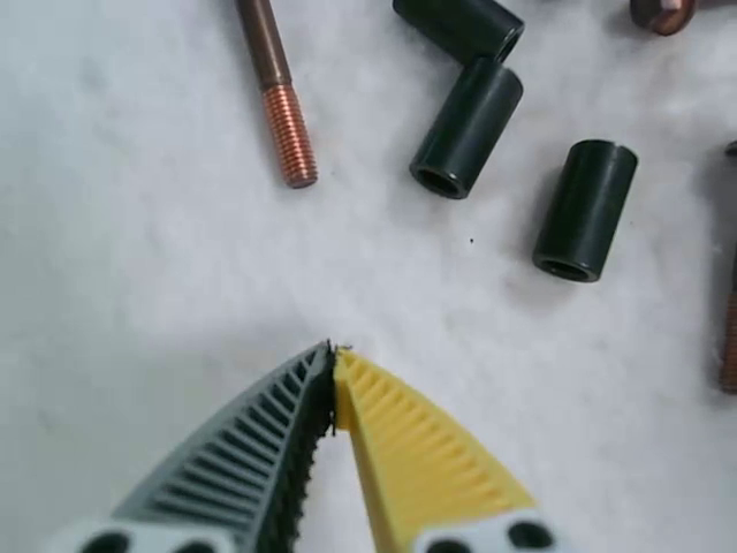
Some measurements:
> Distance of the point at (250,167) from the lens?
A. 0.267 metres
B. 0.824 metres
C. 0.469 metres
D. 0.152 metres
D. 0.152 metres
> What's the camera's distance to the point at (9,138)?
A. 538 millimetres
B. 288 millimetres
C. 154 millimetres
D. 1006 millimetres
C. 154 millimetres
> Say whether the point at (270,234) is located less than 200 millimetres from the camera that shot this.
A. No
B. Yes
B. Yes
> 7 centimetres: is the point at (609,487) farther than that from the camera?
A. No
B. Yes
B. Yes
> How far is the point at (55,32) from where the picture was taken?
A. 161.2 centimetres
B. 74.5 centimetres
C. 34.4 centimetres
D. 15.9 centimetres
D. 15.9 centimetres
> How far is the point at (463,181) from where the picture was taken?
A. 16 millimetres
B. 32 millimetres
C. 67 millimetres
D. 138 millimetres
D. 138 millimetres
